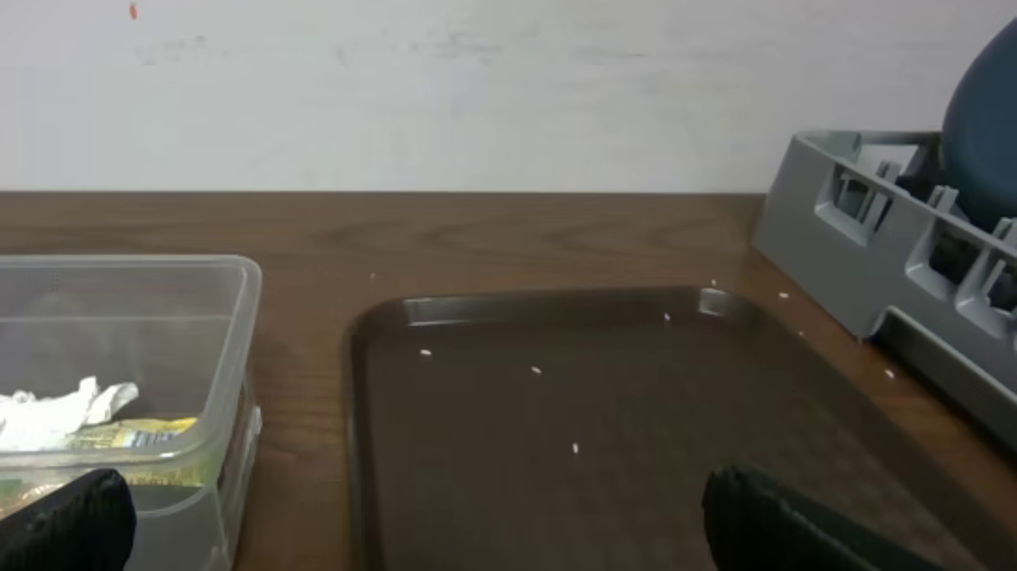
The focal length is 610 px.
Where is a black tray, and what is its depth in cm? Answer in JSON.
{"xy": [553, 410], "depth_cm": 35.6}
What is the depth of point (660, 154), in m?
0.625
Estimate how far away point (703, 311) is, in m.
0.450
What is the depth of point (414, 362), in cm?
38.9
